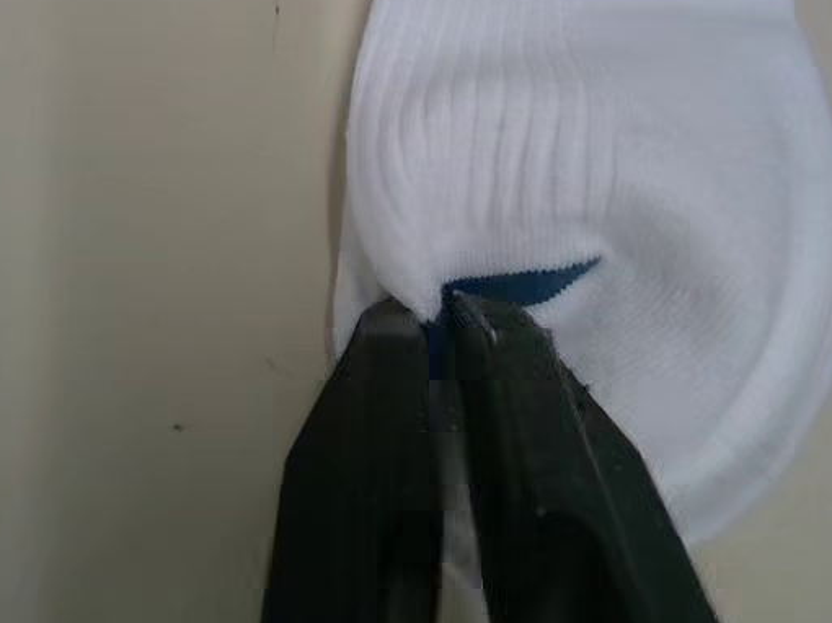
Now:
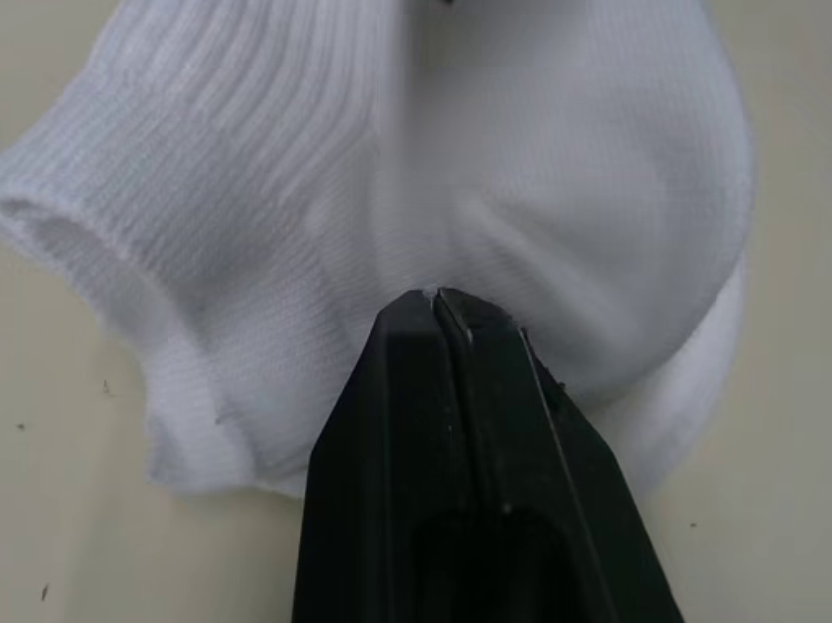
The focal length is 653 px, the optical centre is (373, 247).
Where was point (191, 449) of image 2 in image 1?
hidden
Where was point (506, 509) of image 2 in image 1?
on the gripper
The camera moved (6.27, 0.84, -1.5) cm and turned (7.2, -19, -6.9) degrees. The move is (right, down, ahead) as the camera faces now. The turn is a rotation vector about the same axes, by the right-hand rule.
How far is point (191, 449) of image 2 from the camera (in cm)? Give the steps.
Same point in image 1: hidden, so can't triangulate
Depth by eye ≈ 9.1 cm
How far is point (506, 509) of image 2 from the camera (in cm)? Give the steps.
Same point in image 1: it moves with the camera, so can't triangulate
Depth by eye ≈ 5.6 cm
